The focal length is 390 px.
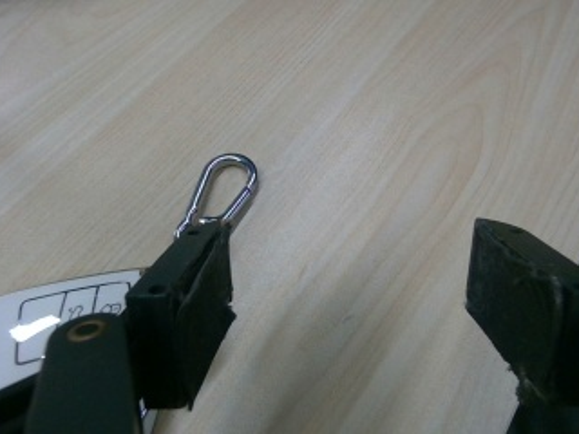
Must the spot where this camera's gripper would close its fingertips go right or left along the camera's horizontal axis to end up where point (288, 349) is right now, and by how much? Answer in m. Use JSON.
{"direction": "left", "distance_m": 0.019}

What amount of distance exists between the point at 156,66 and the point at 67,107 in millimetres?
43

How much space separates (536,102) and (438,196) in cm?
6.7

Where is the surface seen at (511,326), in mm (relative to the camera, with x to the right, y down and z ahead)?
(45, 22, 77)

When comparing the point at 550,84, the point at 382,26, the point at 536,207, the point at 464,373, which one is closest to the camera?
the point at 464,373

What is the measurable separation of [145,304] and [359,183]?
103 millimetres

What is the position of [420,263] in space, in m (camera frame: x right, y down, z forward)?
(0.047, 0.017, 0.137)

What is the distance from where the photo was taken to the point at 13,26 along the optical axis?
20.6 cm

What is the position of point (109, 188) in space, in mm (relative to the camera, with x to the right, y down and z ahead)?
(-71, -11, 161)

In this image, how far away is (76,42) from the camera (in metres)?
0.198

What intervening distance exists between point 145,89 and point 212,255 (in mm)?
124

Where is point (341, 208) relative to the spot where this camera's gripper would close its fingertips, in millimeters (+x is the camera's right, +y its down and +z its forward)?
(1, -11, 36)

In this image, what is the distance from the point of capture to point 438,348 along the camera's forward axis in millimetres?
125

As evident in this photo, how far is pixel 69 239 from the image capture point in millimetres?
153

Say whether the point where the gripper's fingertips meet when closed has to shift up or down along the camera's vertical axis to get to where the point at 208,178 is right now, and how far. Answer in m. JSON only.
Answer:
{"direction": "up", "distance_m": 0.023}

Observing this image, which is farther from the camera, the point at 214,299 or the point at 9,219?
the point at 9,219

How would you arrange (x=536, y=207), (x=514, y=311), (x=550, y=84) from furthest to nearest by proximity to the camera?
1. (x=550, y=84)
2. (x=536, y=207)
3. (x=514, y=311)

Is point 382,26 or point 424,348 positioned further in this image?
point 382,26

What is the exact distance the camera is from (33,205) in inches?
6.30

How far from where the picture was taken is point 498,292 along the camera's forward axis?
0.267 ft

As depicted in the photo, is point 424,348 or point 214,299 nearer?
point 214,299

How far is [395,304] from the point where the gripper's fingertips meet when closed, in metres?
0.035

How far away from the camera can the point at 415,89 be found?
0.170 meters

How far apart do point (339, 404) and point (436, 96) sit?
13.0cm

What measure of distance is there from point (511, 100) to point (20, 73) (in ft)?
0.732

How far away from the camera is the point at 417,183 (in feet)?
0.494

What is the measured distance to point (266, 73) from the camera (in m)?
0.180
